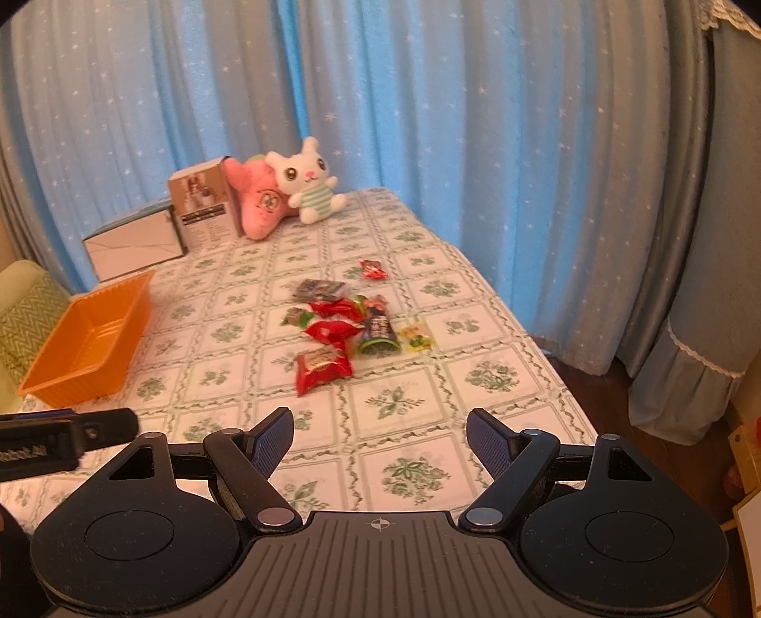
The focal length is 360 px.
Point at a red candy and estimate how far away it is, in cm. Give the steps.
Location: (321, 365)
Endpoints: (296, 376), (347, 357)
Span in the image = sqrt((347 - 296)**2 + (376 - 357)**2) = 54 px
True span ~ 5.8 cm
Distance = focal length * true span / span in the image = 360 * 5.8 / 54 = 38.7 cm
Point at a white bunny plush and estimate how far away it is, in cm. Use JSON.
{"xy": [302, 177], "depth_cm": 68.6}
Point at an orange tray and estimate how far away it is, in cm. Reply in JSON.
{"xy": [80, 340], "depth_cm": 48.9}
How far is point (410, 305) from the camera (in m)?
0.466
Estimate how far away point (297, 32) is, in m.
0.644
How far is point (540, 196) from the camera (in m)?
0.948
